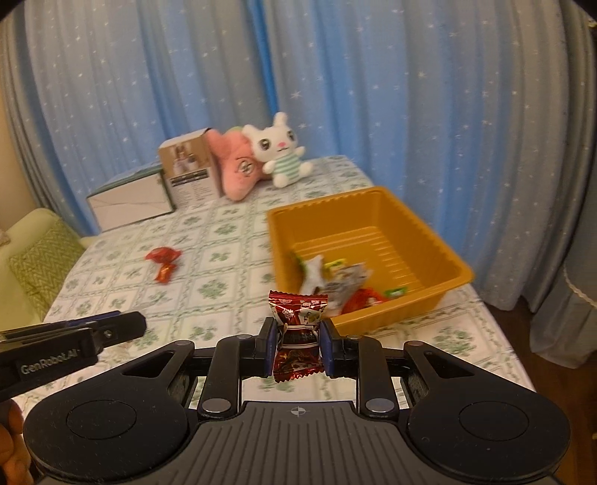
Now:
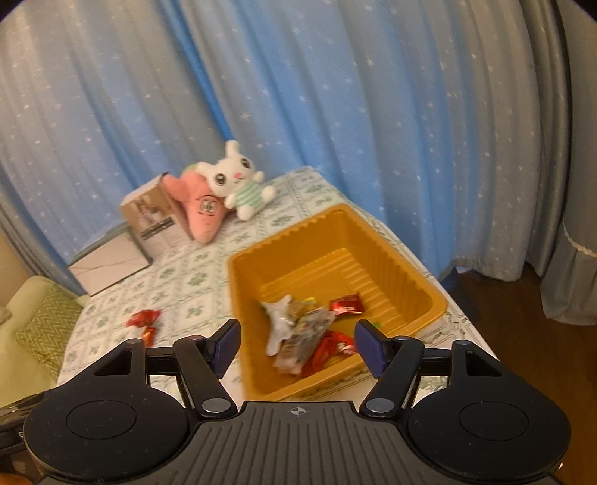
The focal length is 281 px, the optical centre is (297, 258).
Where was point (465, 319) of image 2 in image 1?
[479, 301]
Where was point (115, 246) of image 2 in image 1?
[142, 186]
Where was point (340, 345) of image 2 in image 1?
[371, 300]
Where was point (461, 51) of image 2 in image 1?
[504, 85]
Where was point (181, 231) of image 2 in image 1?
[213, 186]
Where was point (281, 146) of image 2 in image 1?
[322, 131]
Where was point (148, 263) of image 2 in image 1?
[171, 210]
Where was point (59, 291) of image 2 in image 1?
[63, 227]
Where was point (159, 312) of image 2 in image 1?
[180, 252]
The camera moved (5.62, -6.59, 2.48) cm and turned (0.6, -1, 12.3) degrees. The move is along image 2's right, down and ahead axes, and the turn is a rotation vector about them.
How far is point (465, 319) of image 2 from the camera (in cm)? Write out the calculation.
In image 1: (479, 301)
Lens distortion: too large to triangulate
Depth ≈ 28.5 cm
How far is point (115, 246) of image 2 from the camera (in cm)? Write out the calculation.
In image 1: (142, 186)
Lens distortion: too large to triangulate
Depth ≈ 65.2 cm
